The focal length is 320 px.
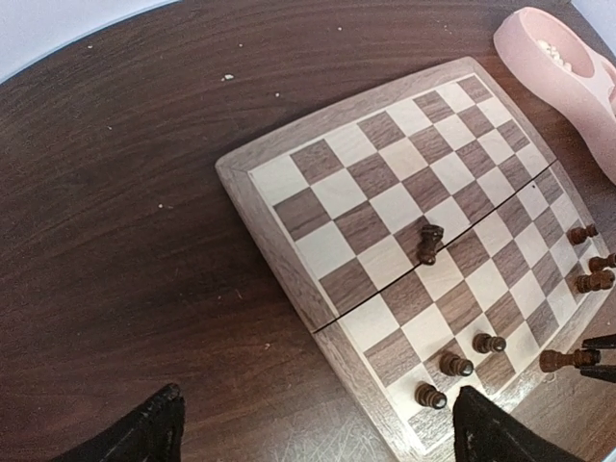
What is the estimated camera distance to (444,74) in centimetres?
27.3

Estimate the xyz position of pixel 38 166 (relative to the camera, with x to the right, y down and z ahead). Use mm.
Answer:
(-290, -77, 245)

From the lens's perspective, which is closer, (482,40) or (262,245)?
(262,245)

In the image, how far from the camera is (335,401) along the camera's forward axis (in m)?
0.22

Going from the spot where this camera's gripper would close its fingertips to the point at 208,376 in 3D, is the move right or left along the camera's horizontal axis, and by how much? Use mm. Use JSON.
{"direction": "left", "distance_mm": 81}

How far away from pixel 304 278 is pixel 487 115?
0.23 m

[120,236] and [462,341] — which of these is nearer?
[462,341]

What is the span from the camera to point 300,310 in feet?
0.68

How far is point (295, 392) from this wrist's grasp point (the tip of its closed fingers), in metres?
0.14

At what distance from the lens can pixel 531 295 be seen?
8.75 inches

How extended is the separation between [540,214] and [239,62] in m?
0.32

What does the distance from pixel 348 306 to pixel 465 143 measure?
0.560 feet

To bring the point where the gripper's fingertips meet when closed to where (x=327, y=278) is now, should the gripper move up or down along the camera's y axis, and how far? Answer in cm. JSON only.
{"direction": "up", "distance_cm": 2.8}

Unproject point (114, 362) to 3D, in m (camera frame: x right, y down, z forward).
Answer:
(-0.160, 0.096, 0.209)

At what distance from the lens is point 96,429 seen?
19.2 cm

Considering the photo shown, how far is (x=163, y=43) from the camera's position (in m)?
0.29

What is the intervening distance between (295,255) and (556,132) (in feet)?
1.13

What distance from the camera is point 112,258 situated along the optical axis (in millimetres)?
230

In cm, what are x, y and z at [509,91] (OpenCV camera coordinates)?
(22.7, -17.6, 31.0)

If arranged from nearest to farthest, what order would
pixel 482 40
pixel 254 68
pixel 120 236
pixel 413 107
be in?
pixel 120 236 < pixel 413 107 < pixel 254 68 < pixel 482 40

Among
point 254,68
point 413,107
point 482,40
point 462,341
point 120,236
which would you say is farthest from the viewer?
point 482,40

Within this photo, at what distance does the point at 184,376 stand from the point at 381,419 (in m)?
0.14

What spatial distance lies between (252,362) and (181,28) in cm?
36.2

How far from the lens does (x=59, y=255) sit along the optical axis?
8.88 inches

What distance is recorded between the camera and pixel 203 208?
0.25m

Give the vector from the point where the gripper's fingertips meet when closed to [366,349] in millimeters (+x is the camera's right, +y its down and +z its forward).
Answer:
(31, 19, 110)

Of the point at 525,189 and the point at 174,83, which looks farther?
the point at 174,83
